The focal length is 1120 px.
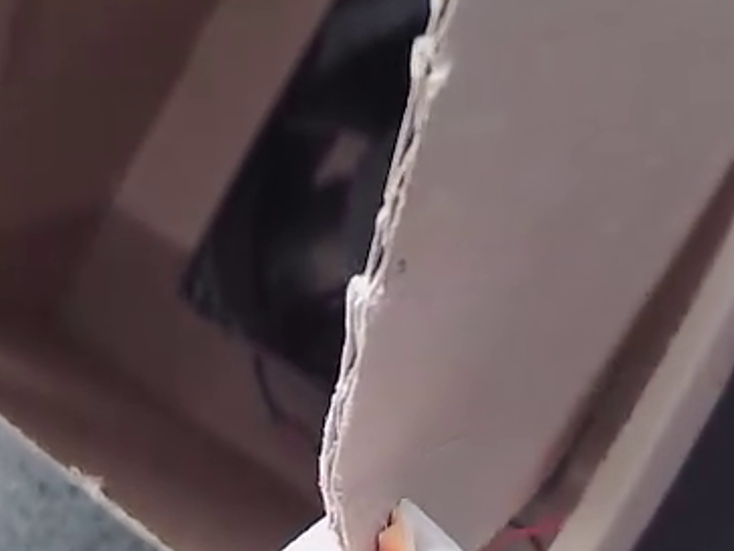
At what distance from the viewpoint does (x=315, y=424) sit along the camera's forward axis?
26.8cm

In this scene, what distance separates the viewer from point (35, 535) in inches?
11.48

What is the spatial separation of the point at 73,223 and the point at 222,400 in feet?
0.21

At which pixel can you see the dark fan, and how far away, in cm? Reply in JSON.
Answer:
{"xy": [307, 214], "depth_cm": 25.7}

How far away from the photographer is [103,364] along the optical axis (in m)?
0.29

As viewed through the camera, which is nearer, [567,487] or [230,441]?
[567,487]

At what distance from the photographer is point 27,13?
23.8cm

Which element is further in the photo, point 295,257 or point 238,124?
point 238,124

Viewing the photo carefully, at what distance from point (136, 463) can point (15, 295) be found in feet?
0.27

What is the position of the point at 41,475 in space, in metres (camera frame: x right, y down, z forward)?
(-0.091, 0.055, 0.295)

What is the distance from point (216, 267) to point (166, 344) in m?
0.04

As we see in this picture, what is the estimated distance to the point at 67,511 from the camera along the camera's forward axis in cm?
28.9

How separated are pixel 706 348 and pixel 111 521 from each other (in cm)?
17.9

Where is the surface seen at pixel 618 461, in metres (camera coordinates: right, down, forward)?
(0.038, 0.027, 0.161)

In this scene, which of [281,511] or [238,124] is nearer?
[281,511]

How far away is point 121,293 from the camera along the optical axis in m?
0.29

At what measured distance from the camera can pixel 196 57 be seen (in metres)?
0.30

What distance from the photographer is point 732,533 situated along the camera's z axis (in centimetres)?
23.1
